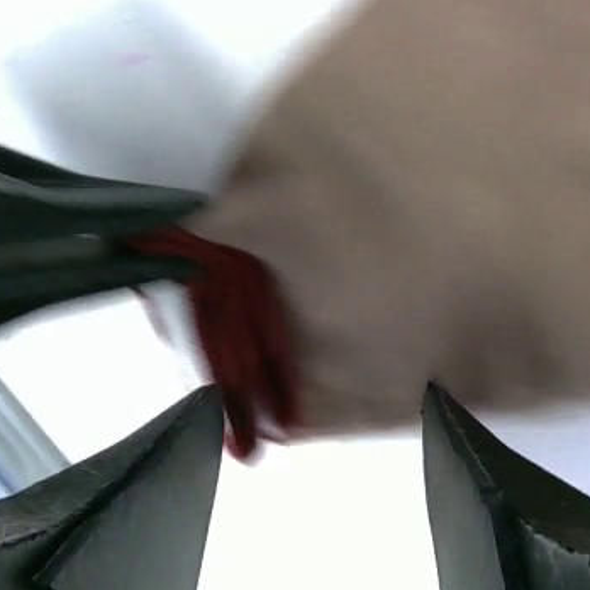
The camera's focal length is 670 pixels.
Would a robot be mistaken if it reported that the maroon cuff appears left of the sock at (551, 172) in the camera image?
(1) yes
(2) no

(2) no

If the picture were mirrored vertically, on which side of the sock at (551, 172) would the maroon cuff show up, right or left?
(1) left
(2) right

(1) left

